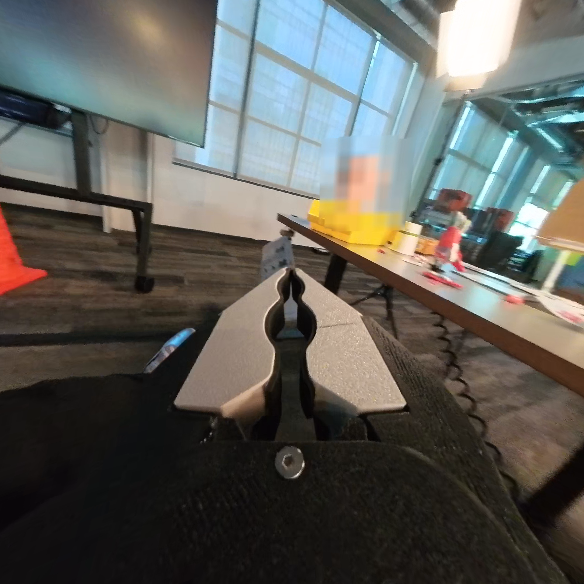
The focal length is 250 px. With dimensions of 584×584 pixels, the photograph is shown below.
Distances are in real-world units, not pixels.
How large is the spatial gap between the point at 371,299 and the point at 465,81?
165.1 centimetres

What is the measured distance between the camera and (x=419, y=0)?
92.40 inches

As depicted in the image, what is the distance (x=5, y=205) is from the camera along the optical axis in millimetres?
2345

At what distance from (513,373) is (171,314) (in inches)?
90.44

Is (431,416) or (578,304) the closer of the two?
(431,416)

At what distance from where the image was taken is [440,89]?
3.331 metres

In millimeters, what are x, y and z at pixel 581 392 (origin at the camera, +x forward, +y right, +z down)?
(307, 362, 126)

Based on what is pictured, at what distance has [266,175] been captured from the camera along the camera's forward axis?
10.683ft

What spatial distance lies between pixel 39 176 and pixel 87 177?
150.5 cm

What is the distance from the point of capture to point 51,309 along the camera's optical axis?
1199 mm

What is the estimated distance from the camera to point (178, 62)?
1.326 m

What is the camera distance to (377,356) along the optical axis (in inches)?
3.10

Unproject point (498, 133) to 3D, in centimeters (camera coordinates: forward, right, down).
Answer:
(464.8, 392.7, -300.9)

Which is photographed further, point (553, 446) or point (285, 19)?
point (285, 19)

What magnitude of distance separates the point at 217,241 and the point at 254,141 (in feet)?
4.362

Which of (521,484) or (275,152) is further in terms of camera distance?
(275,152)

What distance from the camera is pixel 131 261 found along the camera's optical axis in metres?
1.931

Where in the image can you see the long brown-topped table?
(474, 303)
